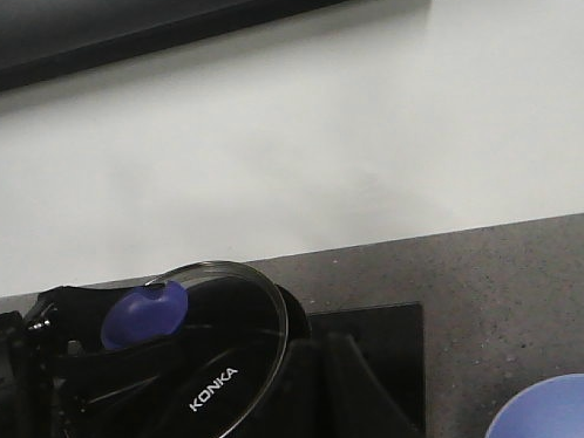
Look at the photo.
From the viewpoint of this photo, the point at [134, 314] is 410 mm away.
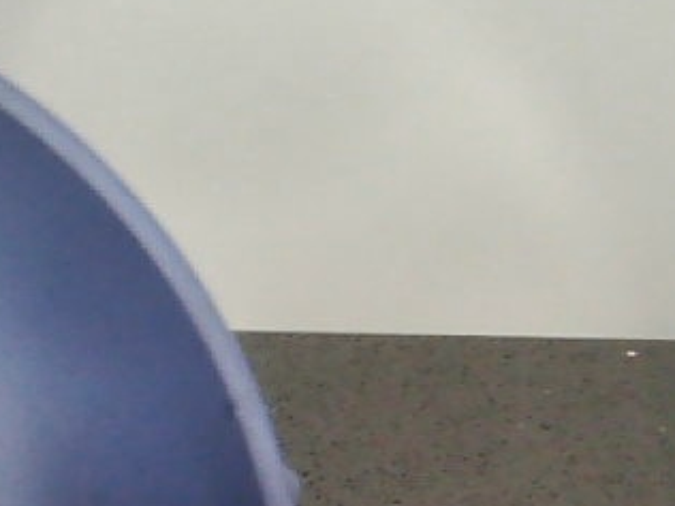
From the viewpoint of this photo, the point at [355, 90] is 393 mm away.
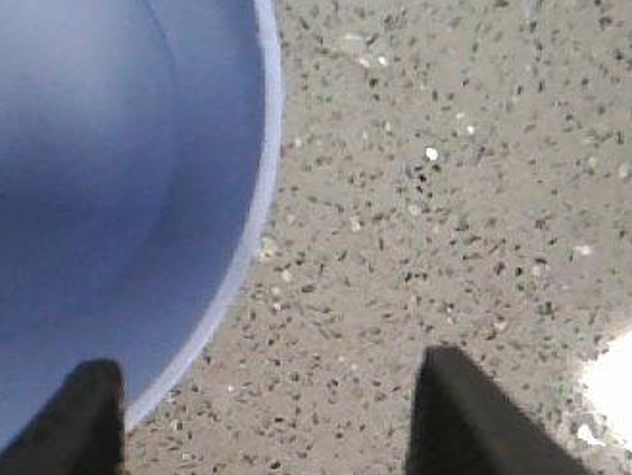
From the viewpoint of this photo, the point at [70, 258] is 222 mm away.
